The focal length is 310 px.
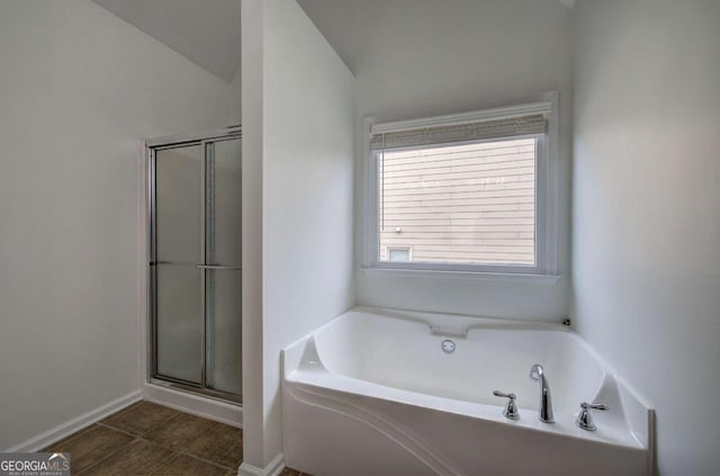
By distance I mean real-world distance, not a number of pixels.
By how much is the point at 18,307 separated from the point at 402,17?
2929 mm

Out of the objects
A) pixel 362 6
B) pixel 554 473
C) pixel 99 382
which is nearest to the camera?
pixel 554 473

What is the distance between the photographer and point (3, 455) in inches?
59.1

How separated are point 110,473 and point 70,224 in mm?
1341

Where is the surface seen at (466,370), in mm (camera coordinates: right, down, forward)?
(688, 860, 2006)

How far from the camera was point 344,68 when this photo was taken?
2225 mm

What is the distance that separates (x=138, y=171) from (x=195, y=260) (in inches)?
30.0

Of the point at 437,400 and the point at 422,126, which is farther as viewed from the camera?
the point at 422,126

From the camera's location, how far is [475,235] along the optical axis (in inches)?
84.7

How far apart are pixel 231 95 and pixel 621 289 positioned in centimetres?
322

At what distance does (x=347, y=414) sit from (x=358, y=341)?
0.83m

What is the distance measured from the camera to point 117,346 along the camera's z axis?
205 cm

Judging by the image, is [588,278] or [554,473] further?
[588,278]

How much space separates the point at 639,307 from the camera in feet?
3.68

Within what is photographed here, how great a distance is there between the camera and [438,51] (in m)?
2.19

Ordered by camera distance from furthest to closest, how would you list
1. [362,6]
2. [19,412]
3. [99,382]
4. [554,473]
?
[362,6] > [99,382] > [19,412] > [554,473]

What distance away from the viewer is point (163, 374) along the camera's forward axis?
7.16 ft

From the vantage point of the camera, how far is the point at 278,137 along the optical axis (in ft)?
4.88

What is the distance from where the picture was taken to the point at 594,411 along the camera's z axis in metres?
1.22

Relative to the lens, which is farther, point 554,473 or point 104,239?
point 104,239

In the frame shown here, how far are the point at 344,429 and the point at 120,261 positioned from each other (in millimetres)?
1818

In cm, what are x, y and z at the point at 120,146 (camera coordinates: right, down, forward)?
(-159, -61, 207)

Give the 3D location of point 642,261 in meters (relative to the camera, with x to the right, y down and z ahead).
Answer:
(1.01, 0.08, 1.10)
